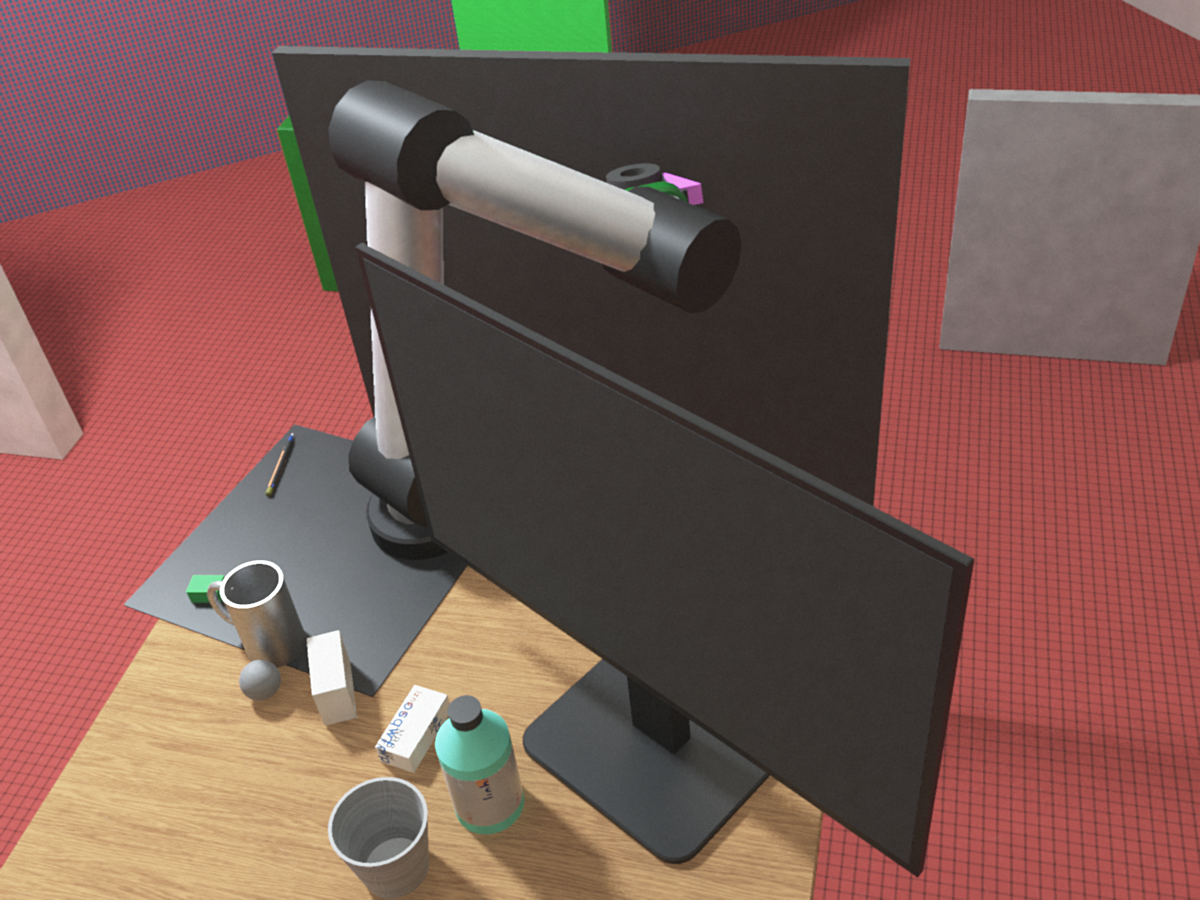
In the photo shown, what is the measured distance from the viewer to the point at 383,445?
4.575 ft

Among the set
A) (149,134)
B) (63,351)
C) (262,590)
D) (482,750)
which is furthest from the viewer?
(149,134)

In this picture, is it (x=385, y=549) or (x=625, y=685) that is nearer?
(x=625, y=685)

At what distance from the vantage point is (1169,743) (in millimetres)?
2083

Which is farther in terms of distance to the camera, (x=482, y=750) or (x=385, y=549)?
(x=385, y=549)

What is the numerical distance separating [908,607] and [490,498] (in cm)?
47.1

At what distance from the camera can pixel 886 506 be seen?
8.354 feet

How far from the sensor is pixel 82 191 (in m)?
3.778

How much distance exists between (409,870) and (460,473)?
363mm

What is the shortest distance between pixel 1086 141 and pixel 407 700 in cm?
189.2

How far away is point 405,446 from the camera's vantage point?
1382 mm

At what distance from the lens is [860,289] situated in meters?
1.609

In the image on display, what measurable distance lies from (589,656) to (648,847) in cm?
24.0

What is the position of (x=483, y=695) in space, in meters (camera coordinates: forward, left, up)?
(1.306, 0.122, -0.257)

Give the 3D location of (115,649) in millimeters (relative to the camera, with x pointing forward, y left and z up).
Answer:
(2445, 951, -392)

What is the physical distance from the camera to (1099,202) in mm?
2564

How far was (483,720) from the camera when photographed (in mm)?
1119
